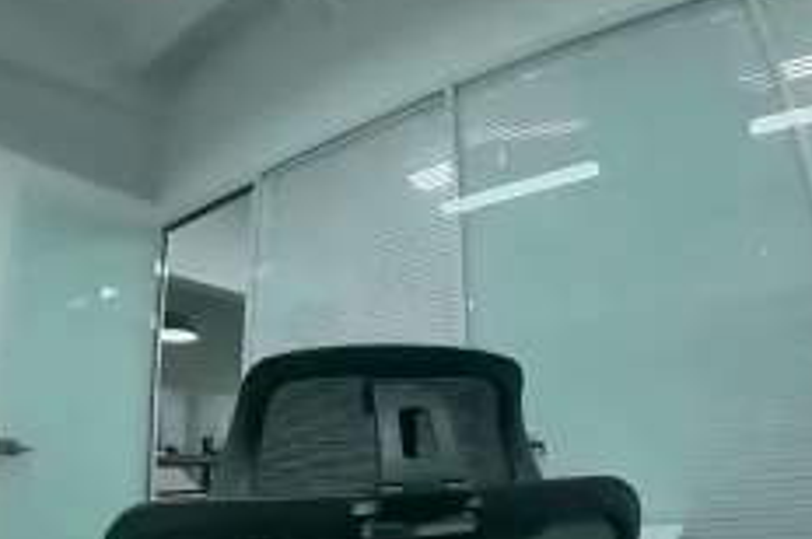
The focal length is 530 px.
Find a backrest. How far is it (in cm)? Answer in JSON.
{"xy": [327, 418], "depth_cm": 48.1}
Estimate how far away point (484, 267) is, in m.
1.732
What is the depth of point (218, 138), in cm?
278.8
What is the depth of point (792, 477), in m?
1.137
